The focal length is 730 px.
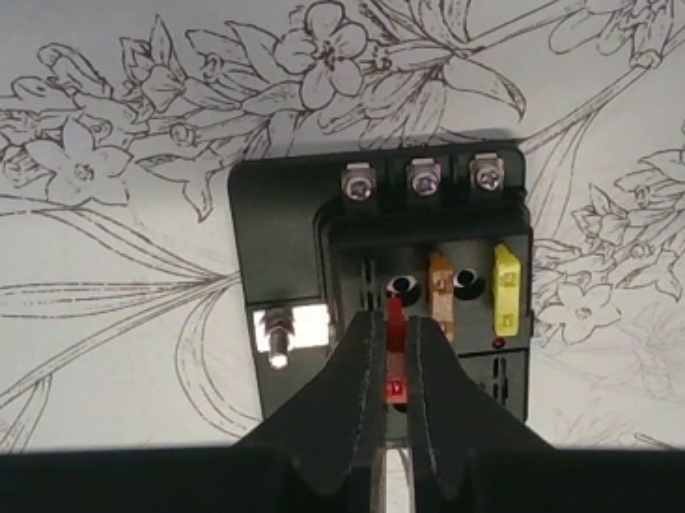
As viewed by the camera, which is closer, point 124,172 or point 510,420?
point 510,420

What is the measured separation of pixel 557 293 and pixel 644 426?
2.25 inches

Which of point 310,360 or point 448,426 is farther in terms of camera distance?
point 310,360

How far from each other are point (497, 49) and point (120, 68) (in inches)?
3.33

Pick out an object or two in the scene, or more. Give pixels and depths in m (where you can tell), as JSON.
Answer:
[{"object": "orange fuse", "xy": [439, 291], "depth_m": 0.166}, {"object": "red fuse", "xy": [396, 319]}, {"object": "yellow fuse", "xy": [506, 291], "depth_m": 0.167}]

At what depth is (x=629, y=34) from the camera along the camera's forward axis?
16.5cm

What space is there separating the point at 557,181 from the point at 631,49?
0.036 metres

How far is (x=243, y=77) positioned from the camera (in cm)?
16.6

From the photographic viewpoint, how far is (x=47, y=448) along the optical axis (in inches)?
8.09

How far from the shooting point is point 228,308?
190mm

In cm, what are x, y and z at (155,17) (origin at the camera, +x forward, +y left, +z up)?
(16.0, 4.0, 5.1)

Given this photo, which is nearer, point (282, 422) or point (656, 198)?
point (282, 422)

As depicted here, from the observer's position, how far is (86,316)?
0.189 m

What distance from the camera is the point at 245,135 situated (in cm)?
17.2

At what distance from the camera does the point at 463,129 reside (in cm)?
17.3

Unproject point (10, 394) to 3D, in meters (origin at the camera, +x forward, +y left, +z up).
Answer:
(0.198, 0.086, -0.036)

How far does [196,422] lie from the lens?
8.06 inches

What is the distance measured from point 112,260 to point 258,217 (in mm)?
38
